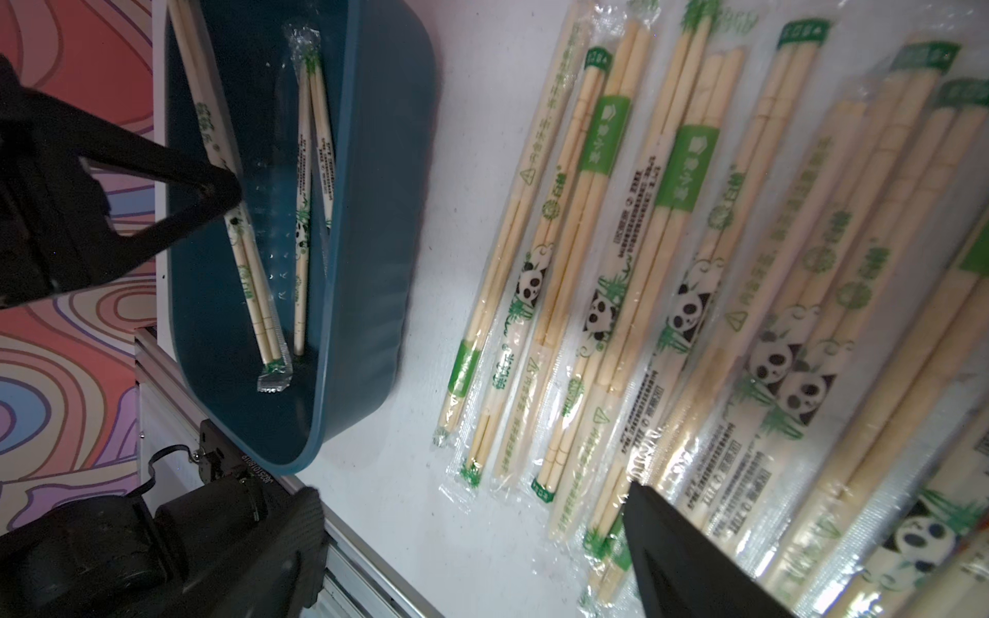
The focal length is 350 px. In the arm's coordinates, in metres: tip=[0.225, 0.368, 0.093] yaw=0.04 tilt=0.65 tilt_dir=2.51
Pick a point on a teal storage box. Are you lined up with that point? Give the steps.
Teal storage box: at (379, 61)
Where the gripper would land if lowered vertically: (570, 414)
Gap right in the picture ≈ -0.064 m
Gap up in the picture ≈ 0.139 m
Picture right, in the arm's axes = (cos(yaw), sin(yaw)) = (cos(0.04), sin(0.04)) = (0.999, 0.040)
Picture up, in the arm's axes = (-sin(yaw), cos(yaw)) = (-0.040, 0.999)
Move = gap right · picture right + gap up · picture up = -0.064 · (0.999, 0.040) + 0.139 · (-0.040, 0.999) = (-0.069, 0.136) m
Target = tip + move = (0.225, 0.368) + (-0.069, 0.136) = (0.156, 0.504) m
Length of the move = √((-0.069)² + 0.136²) = 0.153 m
Lined up (within 0.02 m)? 0.153 ≥ 0.02, so no
